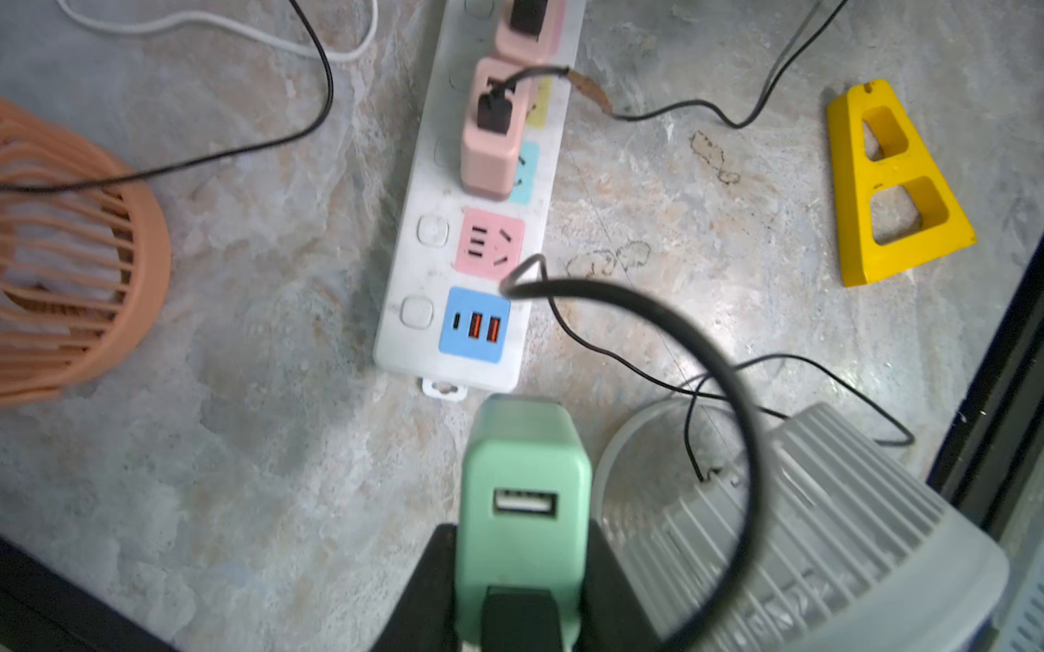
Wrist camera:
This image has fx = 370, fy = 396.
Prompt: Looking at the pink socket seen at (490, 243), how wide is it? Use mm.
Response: 33 mm, roughly.

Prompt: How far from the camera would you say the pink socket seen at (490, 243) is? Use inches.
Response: 8 in from the camera.

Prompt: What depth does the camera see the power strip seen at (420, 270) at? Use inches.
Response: I'd estimate 8 in.

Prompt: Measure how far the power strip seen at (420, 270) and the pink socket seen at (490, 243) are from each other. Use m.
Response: They're about 0.04 m apart.

